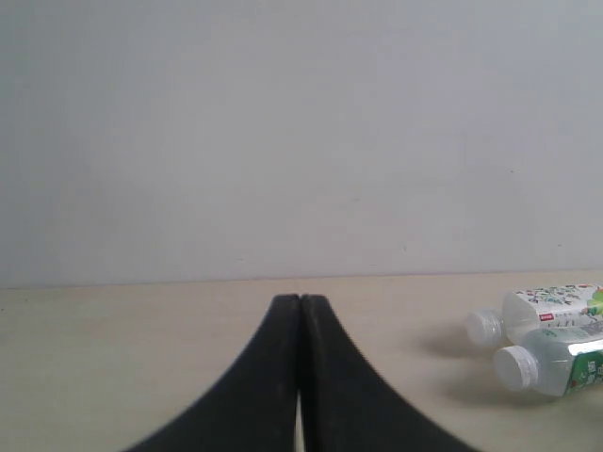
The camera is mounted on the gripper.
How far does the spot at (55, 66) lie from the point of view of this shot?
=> Its depth is about 59.6 centimetres.
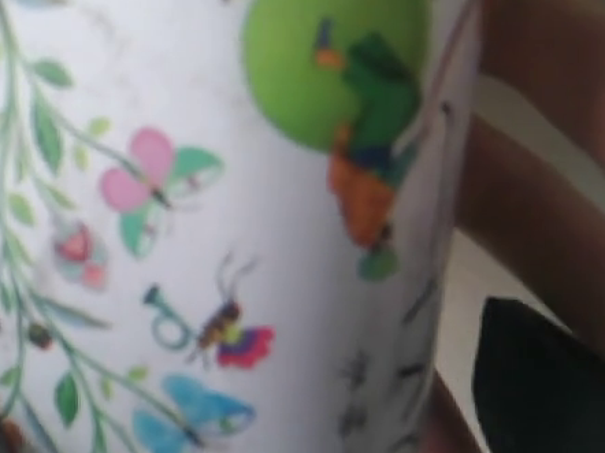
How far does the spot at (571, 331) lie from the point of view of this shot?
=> Its depth is about 10.8 centimetres.
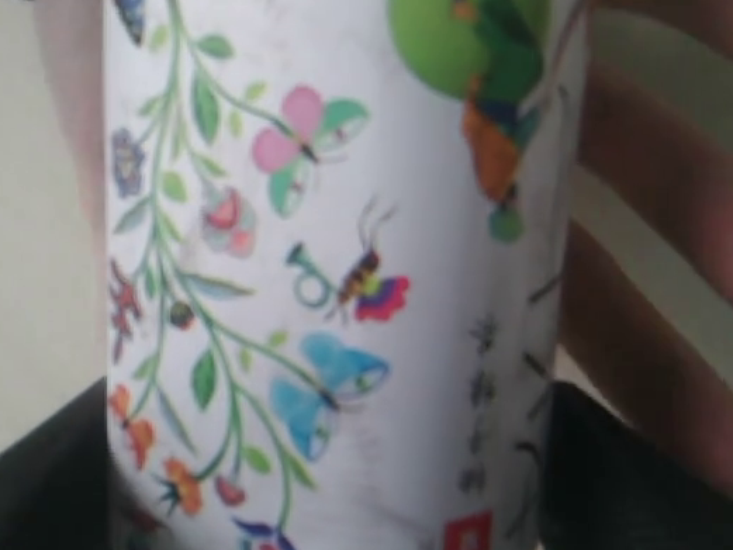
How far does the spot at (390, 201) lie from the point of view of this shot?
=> Its depth is about 7.5 centimetres.
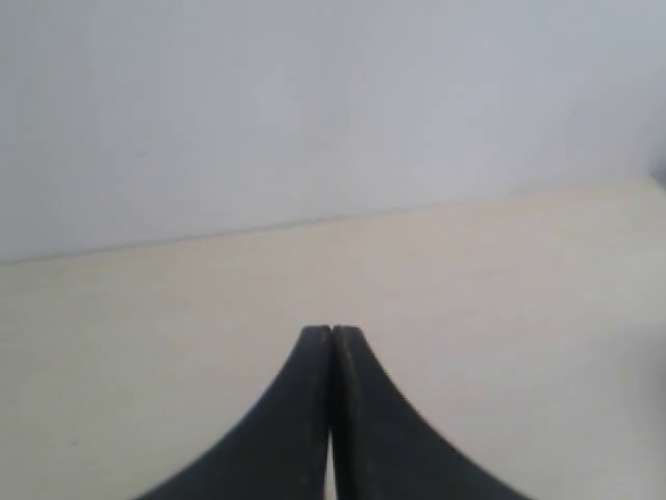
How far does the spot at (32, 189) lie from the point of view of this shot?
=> Its depth is about 51.4 centimetres.
